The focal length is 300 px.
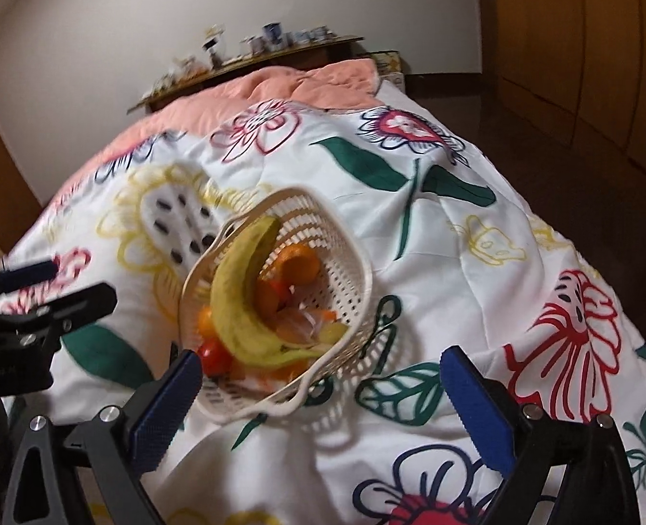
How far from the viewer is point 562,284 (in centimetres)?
18.8

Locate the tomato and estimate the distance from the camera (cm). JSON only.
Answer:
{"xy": [215, 358], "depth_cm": 21.1}

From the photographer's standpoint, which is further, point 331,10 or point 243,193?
point 331,10

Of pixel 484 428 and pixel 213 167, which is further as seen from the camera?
pixel 213 167

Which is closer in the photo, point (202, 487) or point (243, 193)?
point (202, 487)

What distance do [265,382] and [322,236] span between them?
0.439ft

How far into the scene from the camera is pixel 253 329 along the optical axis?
19.2 cm

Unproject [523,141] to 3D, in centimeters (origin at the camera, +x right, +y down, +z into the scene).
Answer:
(135.6, -82.3, 154.6)

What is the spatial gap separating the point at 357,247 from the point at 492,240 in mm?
177

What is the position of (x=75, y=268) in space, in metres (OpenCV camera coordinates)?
(-0.231, 0.004, 0.205)

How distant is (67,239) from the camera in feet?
0.86

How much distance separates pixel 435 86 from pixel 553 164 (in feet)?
5.81

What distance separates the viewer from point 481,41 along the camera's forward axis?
216.2 centimetres

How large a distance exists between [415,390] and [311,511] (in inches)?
3.60

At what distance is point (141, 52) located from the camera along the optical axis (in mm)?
1870

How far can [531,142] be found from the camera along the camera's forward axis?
1496 millimetres

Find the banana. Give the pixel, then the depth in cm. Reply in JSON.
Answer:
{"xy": [239, 304], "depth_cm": 19.9}

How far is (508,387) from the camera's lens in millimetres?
145

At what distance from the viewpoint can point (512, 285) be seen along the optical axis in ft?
0.71
